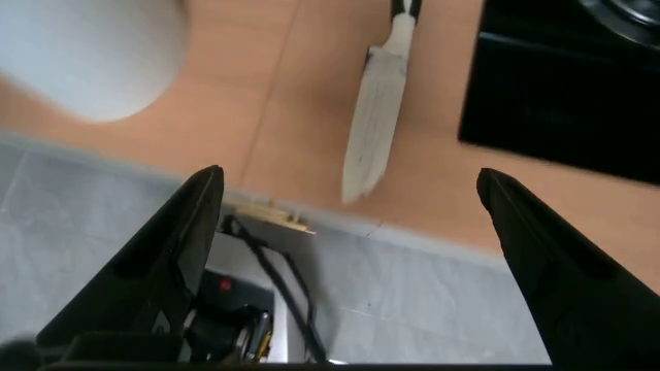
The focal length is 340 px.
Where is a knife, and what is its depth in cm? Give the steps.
Position in the image: (375, 106)
Edge pixels: (358, 97), (399, 106)
Apparent size = √((399 − 358)² + (106 − 97)²) = 42 px
True size ≈ 3.8 cm
Distance from the camera = focal length × true size / apparent size = 340 × 3.8 / 42 = 30.8 cm
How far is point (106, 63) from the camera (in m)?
0.302
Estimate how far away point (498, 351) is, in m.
0.951
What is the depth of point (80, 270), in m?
1.088
